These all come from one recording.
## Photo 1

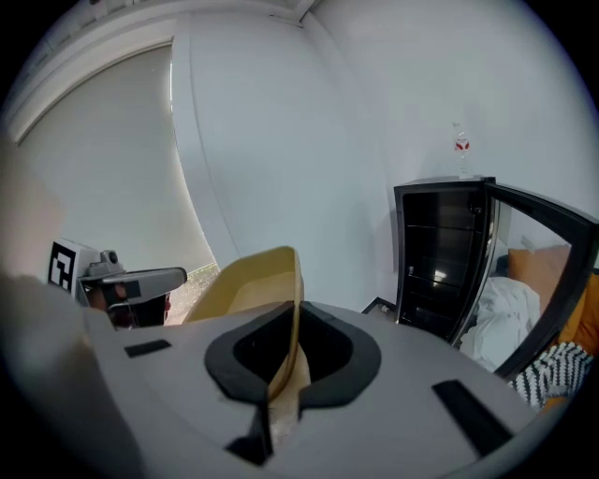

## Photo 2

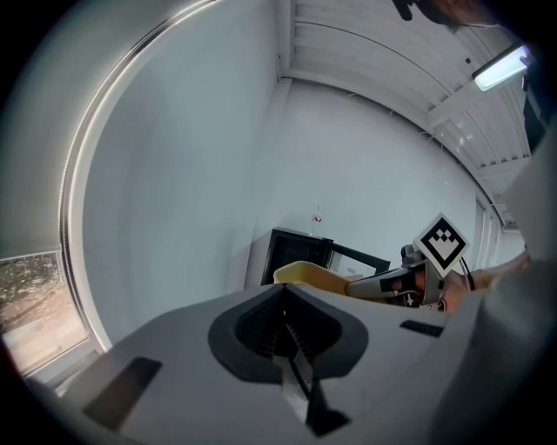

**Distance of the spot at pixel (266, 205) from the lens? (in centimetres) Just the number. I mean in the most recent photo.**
115.4

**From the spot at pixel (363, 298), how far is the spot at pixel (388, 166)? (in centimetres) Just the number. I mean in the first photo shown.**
98.2

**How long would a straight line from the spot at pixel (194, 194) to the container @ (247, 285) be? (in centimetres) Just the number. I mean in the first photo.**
46.6

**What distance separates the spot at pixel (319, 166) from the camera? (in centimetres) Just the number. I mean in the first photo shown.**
70.1

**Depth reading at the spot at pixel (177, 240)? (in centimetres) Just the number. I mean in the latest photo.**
43.0

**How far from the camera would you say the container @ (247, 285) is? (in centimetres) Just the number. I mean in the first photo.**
19.6

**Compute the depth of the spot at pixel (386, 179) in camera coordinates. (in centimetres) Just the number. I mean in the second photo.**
111.9

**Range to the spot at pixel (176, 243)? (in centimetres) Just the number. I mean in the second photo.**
42.4

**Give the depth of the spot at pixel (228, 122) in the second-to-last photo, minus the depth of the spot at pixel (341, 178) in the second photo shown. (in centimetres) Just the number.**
-66.7

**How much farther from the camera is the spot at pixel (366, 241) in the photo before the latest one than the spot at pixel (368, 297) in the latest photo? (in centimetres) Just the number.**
78.9

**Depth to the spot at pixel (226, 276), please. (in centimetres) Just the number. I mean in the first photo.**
18.0

